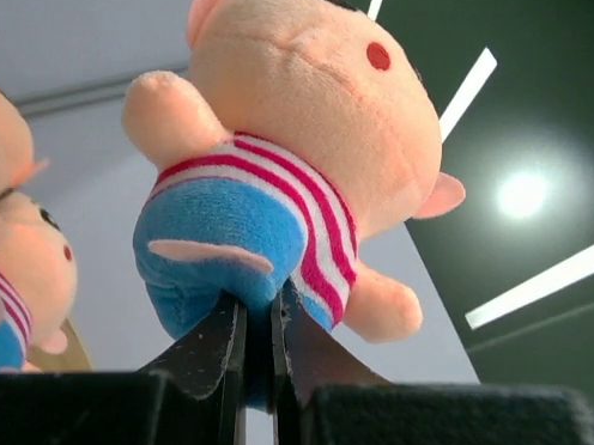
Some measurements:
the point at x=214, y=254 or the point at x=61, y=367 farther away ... the point at x=61, y=367
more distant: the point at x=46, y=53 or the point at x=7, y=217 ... the point at x=46, y=53
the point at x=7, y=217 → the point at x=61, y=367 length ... 22.9 centimetres
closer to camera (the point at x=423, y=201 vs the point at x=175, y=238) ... the point at x=175, y=238
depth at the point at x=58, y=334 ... 36.6 centimetres
